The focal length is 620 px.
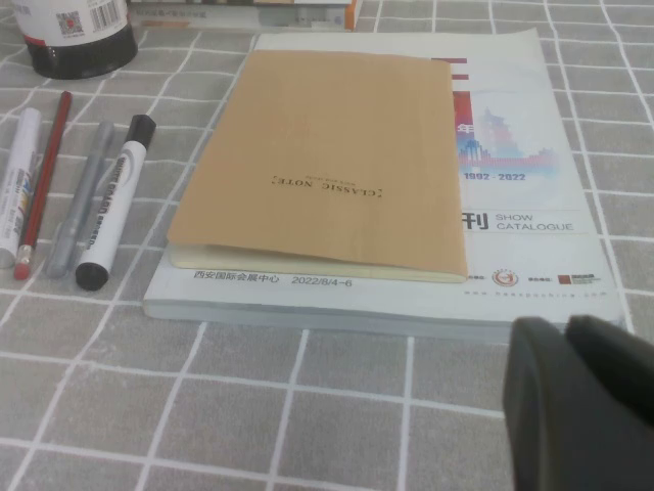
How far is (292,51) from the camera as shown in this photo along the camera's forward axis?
444 mm

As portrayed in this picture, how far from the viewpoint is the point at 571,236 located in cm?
31.5

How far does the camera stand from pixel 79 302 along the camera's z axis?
0.30 metres

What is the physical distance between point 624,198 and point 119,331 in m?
0.28

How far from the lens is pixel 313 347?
0.28m

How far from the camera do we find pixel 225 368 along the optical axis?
10.65 inches

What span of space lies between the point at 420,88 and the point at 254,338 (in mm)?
217

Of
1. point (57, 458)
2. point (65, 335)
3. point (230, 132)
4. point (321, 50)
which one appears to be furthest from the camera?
point (321, 50)

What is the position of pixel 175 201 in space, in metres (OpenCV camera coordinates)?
(-0.083, -0.030, 0.358)

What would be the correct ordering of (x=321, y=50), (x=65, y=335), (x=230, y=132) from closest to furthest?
1. (x=65, y=335)
2. (x=230, y=132)
3. (x=321, y=50)

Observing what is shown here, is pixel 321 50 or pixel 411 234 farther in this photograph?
pixel 321 50

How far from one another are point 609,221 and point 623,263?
0.03 metres

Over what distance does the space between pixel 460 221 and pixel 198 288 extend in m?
0.14

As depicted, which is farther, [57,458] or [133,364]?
[133,364]

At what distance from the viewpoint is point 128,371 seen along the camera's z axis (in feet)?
0.89

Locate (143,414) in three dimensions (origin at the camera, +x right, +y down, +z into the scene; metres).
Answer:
(-0.072, 0.067, 0.254)

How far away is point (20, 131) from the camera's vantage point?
400 millimetres

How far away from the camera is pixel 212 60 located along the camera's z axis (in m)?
0.49

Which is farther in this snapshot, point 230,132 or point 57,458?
point 230,132

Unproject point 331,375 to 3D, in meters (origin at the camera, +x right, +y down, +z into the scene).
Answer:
(0.006, 0.054, 0.267)

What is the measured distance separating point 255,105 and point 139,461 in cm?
23.1

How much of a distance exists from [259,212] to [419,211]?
8.3 cm

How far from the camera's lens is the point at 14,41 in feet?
1.73
